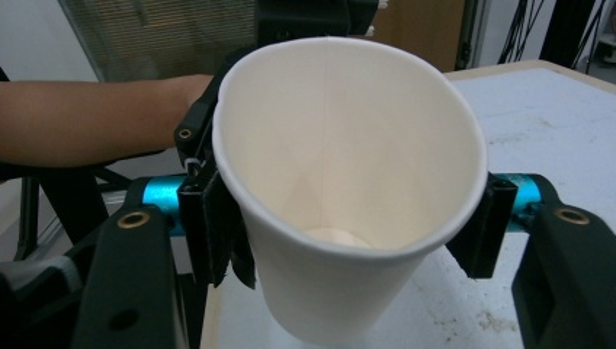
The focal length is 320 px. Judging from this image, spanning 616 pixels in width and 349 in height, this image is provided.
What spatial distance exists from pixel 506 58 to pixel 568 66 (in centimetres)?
25.5

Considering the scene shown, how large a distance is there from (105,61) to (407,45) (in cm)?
164.7

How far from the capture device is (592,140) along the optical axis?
1.112 ft

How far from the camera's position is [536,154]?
1.081ft

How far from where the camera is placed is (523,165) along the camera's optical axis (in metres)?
0.319

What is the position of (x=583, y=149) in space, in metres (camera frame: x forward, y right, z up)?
(0.328, 0.288, 0.026)

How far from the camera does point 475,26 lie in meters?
1.757

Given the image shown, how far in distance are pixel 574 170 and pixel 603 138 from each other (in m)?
0.083

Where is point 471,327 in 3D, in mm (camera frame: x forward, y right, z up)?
(193, 101, -95)

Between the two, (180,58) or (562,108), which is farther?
(180,58)

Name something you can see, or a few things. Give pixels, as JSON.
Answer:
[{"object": "cup", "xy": [349, 189]}]

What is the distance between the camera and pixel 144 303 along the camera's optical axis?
2.04 inches

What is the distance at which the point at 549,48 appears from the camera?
118.1cm

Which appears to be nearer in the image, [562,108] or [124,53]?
[562,108]

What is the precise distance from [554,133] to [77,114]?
19.32 inches

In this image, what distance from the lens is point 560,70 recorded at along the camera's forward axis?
508mm

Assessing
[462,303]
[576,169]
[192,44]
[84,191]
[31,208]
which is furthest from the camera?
[192,44]

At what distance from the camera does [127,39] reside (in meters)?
1.701
